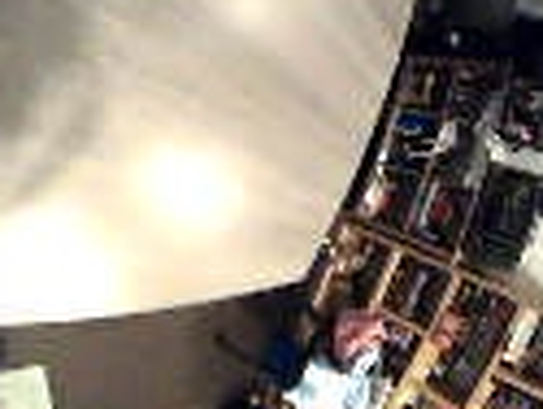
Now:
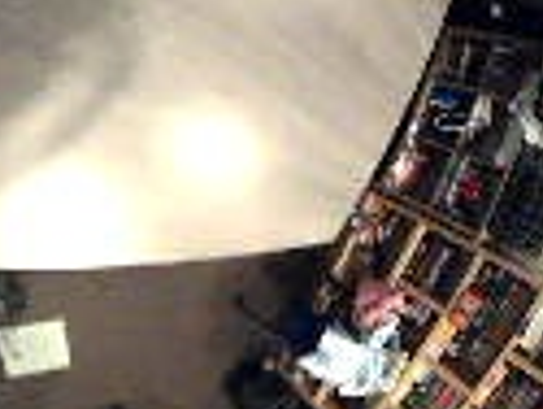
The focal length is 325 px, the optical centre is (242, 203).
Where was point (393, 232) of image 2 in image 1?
[369, 260]
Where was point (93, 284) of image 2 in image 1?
[72, 330]
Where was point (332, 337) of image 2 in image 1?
[315, 369]
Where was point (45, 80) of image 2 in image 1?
[21, 145]
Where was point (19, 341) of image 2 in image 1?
[1, 389]
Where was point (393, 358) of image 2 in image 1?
[378, 385]
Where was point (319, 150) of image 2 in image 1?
[284, 190]
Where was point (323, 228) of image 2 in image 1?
[293, 267]
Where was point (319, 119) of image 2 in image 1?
[281, 165]
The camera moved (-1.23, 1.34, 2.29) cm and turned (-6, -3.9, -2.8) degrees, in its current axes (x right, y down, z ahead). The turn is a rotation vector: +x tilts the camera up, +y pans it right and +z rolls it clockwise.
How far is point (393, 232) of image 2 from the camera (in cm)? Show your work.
In image 1: (369, 260)
Lens distortion: too large to triangulate
Depth by eye ≈ 201.0 cm
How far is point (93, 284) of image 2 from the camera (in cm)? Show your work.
In image 1: (72, 330)
Lens distortion: too large to triangulate
Depth by eye ≈ 120.7 cm
